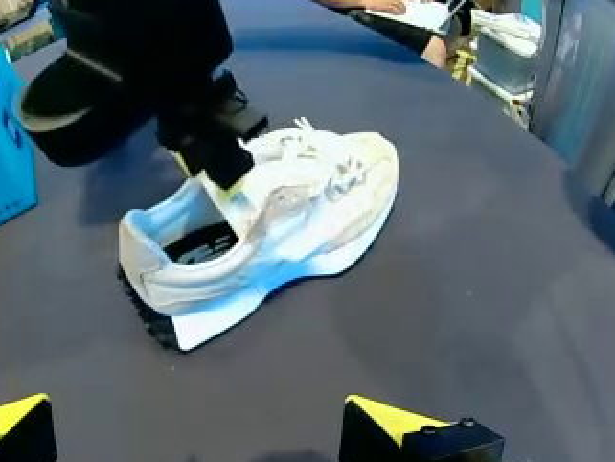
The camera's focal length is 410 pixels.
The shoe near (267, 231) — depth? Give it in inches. 12 inches
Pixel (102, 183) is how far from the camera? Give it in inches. 18 inches
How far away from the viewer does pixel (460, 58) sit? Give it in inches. 77 inches
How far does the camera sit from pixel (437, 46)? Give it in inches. 45 inches
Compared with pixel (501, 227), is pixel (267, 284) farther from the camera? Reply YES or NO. NO
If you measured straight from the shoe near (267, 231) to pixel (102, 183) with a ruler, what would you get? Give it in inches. 11 inches
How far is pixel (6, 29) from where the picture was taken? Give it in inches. 48 inches
